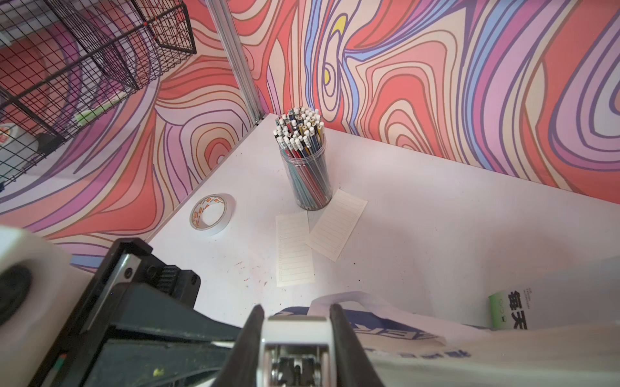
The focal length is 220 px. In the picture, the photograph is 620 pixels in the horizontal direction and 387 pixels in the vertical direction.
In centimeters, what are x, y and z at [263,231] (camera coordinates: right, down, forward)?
(-7.8, 7.8, 46.7)

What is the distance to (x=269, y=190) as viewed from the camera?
0.530 meters

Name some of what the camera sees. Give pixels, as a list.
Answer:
- white stapler (294,337)

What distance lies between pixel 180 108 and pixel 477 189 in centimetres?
68.5

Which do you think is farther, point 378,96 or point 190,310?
point 378,96

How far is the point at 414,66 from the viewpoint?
41.7 cm

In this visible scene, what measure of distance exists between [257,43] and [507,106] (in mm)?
554

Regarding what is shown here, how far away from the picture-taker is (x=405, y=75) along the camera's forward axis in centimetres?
43.5

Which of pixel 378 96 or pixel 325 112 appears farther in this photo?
pixel 325 112

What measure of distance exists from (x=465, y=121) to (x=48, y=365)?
59.7 centimetres

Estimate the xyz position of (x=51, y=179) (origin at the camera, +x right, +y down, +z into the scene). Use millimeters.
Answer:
(-455, -23, 397)

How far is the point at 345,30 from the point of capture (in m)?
0.437

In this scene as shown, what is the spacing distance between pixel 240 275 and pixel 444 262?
1.207 feet

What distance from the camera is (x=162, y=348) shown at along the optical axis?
0.348 feet

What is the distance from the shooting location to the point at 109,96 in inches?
16.28

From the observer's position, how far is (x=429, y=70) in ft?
1.339

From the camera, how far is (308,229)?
44.9 cm

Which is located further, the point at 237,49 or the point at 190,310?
the point at 237,49
